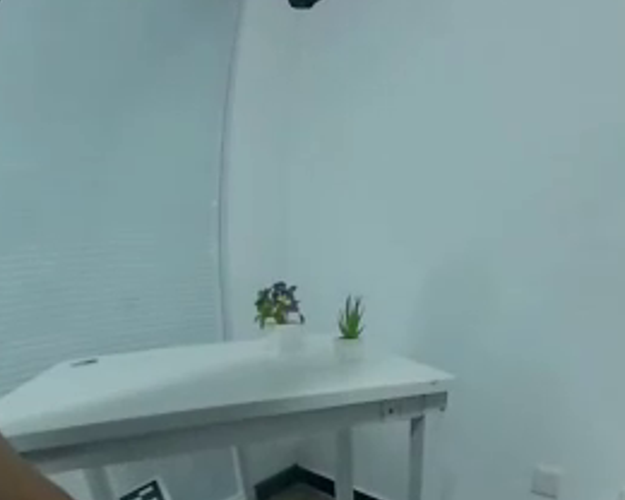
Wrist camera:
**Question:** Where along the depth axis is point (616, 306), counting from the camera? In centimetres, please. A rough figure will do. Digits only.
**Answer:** 69

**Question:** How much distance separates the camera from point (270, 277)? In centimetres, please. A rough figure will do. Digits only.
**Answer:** 154

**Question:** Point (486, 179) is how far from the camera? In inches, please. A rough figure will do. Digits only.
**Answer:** 40

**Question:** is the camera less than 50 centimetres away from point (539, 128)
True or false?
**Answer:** false

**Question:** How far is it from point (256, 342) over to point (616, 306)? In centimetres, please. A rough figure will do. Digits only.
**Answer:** 97

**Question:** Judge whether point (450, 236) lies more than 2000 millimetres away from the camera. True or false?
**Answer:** false

